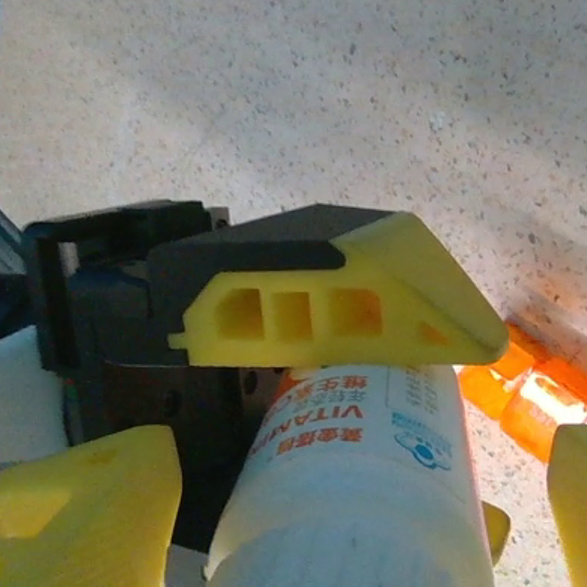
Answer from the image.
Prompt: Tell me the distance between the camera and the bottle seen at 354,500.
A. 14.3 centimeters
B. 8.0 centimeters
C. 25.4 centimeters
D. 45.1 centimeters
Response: B. 8.0 centimeters

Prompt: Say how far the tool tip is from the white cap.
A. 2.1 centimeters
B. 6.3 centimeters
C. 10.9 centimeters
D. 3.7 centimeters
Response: A. 2.1 centimeters

